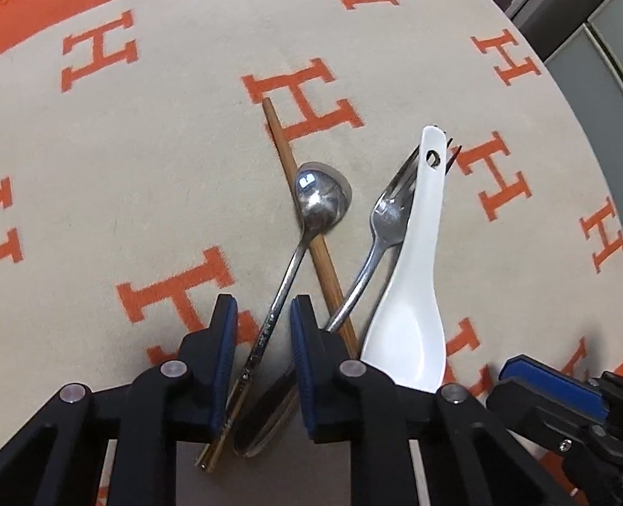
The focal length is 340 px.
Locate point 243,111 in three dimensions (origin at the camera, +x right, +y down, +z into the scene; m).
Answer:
(-0.030, -0.064, 0.142)

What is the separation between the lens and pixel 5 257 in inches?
4.24

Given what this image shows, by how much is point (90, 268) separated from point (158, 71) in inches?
3.94

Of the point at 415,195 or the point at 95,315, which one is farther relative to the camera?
the point at 415,195

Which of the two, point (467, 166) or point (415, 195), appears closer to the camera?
point (415, 195)

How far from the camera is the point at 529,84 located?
191 millimetres

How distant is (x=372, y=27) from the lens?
0.554 ft

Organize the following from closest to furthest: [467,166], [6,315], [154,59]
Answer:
[6,315], [154,59], [467,166]

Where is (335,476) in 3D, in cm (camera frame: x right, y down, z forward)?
(1.4, 10.0, 12.6)

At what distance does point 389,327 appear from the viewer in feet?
0.436

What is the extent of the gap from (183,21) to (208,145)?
0.083m

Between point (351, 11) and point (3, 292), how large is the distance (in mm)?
246

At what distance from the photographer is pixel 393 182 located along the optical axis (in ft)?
0.493

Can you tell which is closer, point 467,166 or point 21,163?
point 21,163

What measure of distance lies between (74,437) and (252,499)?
0.100 meters

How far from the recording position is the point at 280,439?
125 millimetres

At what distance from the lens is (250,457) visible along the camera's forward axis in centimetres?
12.1

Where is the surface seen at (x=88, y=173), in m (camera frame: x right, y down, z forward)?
(-0.098, -0.033, 0.123)

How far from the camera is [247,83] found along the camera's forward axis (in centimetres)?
14.5

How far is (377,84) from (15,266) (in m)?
0.202

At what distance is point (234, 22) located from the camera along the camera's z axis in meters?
0.150

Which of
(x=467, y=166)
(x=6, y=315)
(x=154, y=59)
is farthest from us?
(x=467, y=166)

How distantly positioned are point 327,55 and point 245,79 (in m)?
0.048
